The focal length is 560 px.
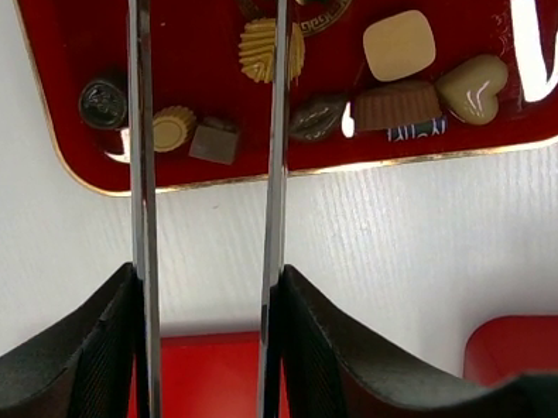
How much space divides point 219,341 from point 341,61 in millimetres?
157

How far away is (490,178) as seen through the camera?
26.7 centimetres

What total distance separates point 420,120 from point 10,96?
0.639ft

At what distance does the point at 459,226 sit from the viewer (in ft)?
0.906

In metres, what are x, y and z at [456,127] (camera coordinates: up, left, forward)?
(0.036, -0.077, 0.251)

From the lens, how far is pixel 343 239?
0.282m

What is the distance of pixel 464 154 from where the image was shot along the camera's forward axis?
0.803 ft

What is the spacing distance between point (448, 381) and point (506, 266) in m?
0.225

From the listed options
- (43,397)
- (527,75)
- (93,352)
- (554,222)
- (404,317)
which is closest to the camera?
(43,397)

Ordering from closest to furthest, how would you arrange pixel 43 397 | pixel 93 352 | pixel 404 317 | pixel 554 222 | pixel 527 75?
pixel 43 397, pixel 93 352, pixel 527 75, pixel 554 222, pixel 404 317

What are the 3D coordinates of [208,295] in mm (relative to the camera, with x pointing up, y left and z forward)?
(-47, 38, 298)

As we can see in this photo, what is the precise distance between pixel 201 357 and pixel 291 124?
13.9 cm

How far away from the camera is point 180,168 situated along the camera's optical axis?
0.856 ft

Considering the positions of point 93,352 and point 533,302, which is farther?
point 533,302

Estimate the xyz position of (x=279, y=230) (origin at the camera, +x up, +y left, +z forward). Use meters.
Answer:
(-0.011, 0.000, 0.277)

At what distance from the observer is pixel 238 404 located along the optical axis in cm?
31.7

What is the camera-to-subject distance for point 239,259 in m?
0.289

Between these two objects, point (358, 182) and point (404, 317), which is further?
point (404, 317)

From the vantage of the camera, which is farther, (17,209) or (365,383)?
(17,209)

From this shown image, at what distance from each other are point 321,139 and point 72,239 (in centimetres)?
14.4

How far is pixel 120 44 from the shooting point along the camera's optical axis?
25.2cm

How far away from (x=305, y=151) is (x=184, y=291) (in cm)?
10.4

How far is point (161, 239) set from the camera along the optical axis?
0.943ft
